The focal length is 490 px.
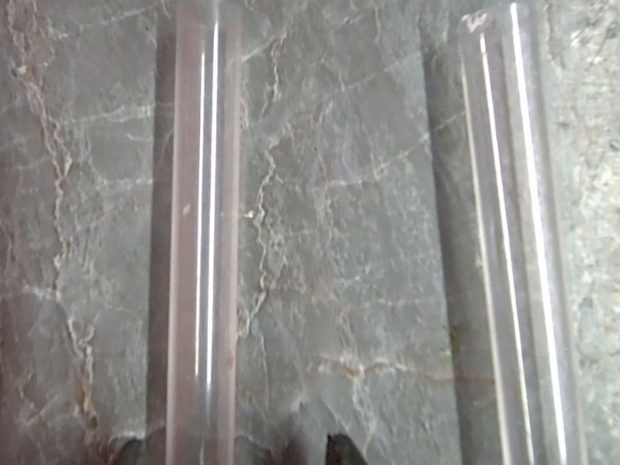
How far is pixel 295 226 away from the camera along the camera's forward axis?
115 millimetres

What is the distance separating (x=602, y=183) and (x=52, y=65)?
13.2 centimetres

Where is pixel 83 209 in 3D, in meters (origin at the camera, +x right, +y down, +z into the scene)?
(-0.056, -0.005, 0.113)

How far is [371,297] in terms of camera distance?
0.115m

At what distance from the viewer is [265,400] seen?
11.3 centimetres

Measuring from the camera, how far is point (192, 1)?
0.116 m

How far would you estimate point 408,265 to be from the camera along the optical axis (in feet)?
0.378

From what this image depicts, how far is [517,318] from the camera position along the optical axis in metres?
0.116

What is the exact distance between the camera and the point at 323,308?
11.4cm

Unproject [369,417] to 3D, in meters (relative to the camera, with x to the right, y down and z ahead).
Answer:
(0.012, 0.037, 0.114)

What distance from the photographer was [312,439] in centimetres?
11.3

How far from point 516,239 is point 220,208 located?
0.217 feet

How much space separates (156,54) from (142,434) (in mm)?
85

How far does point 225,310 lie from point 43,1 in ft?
0.289

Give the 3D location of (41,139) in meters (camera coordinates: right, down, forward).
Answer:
(-0.068, -0.022, 0.113)

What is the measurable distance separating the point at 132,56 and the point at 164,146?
0.024m

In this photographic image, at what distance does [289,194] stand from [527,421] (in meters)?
0.067

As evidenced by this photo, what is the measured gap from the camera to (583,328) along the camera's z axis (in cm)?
11.6
